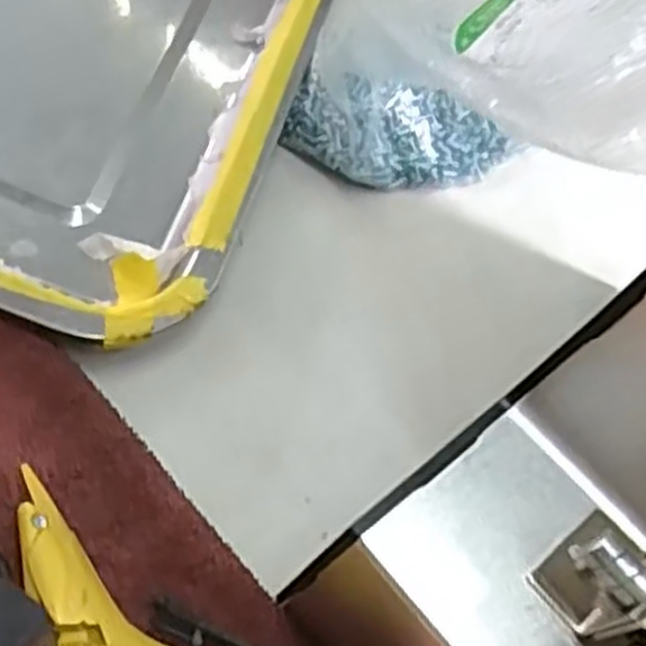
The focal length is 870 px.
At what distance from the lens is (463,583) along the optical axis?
0.195m

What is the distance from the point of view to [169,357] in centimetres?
28.8

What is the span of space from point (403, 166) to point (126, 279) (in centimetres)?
11.8

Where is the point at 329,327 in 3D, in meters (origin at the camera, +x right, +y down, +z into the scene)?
(0.000, 0.001, 0.320)

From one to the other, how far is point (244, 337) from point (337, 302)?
0.041 metres

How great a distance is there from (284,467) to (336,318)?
61 millimetres

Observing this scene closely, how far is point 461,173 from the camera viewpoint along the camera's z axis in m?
0.353

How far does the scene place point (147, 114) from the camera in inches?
13.00

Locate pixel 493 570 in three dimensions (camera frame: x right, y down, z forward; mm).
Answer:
(34, 51, 198)

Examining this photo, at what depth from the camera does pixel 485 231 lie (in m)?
0.351

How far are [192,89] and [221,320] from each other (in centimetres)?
10.4

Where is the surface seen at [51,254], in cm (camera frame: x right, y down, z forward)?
(-9.6, -2.4, 29.4)

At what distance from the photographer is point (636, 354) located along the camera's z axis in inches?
8.74

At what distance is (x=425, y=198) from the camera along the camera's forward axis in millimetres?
349

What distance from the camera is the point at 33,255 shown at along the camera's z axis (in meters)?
0.292

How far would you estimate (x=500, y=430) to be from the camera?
21.8 cm

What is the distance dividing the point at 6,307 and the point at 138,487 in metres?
0.068

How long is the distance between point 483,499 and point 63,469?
4.83 inches
